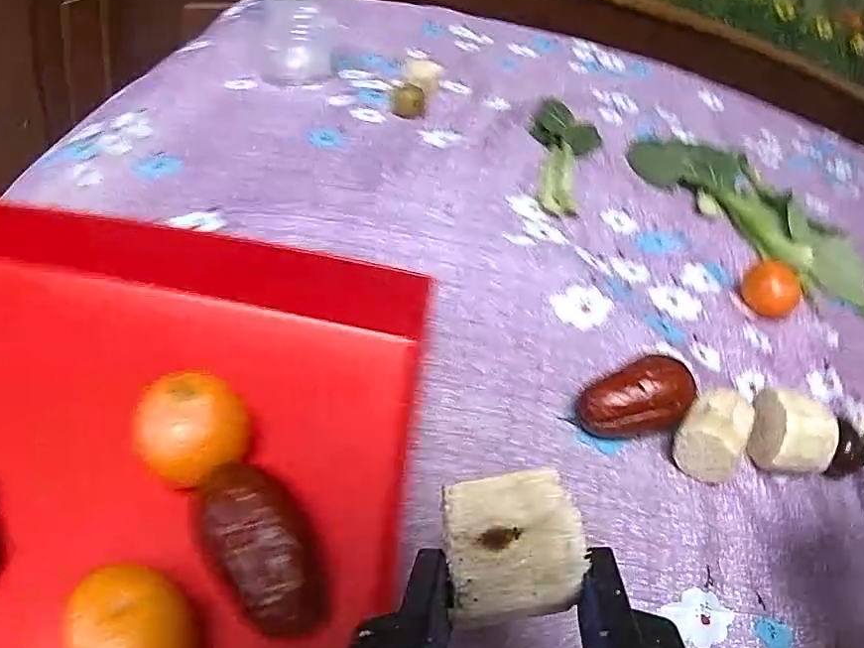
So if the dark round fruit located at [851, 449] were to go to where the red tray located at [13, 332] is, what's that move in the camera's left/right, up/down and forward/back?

Left 34.6cm / up 4.8cm / back 6.5cm

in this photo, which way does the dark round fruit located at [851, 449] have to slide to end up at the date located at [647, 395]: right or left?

Left

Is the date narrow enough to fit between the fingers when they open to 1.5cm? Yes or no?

No

